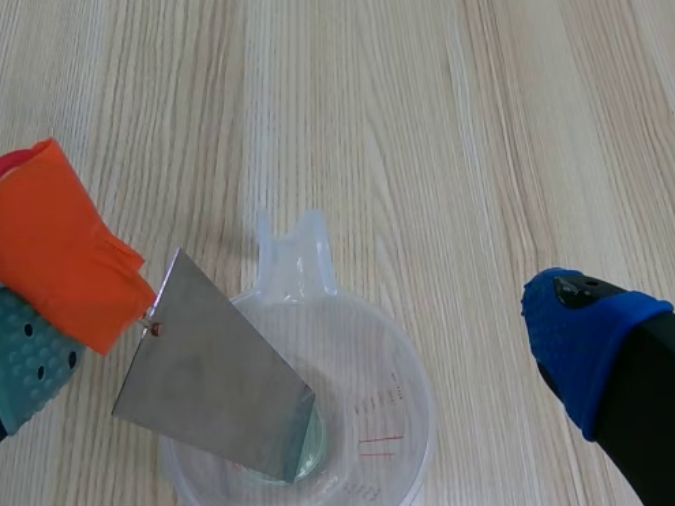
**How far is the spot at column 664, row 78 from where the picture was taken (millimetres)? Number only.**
415

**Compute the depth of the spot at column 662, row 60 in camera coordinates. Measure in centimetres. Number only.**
42.2

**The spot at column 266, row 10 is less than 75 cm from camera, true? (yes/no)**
Yes

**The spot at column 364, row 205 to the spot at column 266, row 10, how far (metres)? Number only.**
0.151

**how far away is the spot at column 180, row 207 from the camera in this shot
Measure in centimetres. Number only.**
28.9

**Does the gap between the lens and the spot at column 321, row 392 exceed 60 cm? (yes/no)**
No

